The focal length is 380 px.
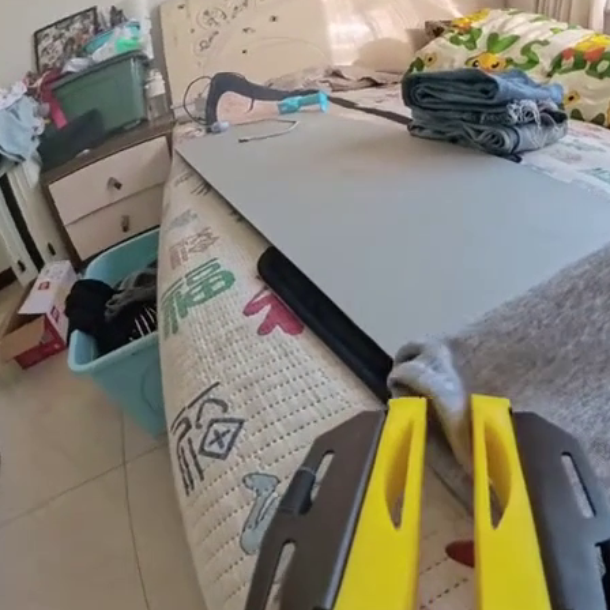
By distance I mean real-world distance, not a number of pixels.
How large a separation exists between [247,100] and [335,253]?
59.59 inches

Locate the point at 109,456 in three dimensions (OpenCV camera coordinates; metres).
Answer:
(-0.585, 0.383, 1.003)

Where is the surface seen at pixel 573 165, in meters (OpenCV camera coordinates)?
(0.543, -0.338, 0.668)

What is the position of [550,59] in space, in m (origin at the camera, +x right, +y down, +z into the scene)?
(0.899, -1.118, 1.238)

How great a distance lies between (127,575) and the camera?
711 mm

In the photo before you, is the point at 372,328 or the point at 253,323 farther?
the point at 253,323

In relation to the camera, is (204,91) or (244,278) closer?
(244,278)

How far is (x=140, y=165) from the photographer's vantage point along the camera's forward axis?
66.17 inches

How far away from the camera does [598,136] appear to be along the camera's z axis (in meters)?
0.912

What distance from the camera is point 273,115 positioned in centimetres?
147.8

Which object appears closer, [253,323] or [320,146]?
[253,323]

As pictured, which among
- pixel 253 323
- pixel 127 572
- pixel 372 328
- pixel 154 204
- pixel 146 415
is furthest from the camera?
pixel 154 204

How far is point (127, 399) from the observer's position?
2.897ft

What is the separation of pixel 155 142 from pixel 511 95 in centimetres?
150.5

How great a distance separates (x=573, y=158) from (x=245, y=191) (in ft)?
2.311

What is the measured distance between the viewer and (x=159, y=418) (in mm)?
951

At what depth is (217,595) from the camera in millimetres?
200

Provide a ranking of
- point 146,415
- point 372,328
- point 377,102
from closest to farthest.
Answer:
point 372,328 → point 146,415 → point 377,102

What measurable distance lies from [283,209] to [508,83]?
50.1 centimetres

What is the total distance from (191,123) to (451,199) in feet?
4.942

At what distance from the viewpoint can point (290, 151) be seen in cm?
88.8

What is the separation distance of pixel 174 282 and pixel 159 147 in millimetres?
1428

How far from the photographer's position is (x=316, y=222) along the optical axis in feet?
1.658
